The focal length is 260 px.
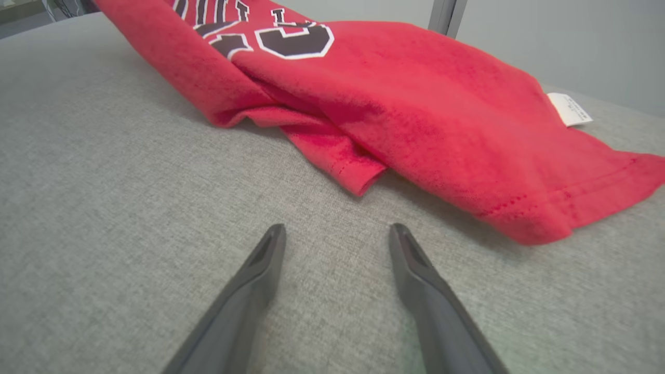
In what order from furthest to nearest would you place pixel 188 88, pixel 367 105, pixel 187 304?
pixel 188 88 > pixel 367 105 > pixel 187 304

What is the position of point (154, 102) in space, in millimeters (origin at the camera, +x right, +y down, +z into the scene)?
(-120, -72, 171)

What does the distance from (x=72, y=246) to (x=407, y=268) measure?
0.132m

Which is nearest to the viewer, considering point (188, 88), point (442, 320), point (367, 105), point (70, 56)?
point (442, 320)

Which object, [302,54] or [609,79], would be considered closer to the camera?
[302,54]

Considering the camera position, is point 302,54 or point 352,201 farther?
point 302,54

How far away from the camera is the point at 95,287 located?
0.091m

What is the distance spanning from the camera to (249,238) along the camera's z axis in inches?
3.99

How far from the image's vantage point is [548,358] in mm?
74

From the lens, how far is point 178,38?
0.125 meters

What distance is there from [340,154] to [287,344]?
0.266ft

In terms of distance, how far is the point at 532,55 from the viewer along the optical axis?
0.429m

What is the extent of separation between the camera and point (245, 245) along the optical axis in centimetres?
9.9

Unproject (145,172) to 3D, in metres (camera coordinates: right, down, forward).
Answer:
(-0.092, -0.018, 0.126)

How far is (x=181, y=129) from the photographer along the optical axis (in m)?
0.148

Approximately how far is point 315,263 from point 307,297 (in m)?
0.013

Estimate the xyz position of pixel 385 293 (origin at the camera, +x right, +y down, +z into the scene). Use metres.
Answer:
(0.018, 0.029, 0.087)

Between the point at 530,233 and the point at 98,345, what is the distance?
15.0 cm

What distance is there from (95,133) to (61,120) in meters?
0.042

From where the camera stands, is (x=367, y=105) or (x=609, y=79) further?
(x=609, y=79)

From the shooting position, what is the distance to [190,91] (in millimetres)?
135

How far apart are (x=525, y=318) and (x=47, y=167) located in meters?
0.231

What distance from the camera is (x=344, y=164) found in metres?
0.115
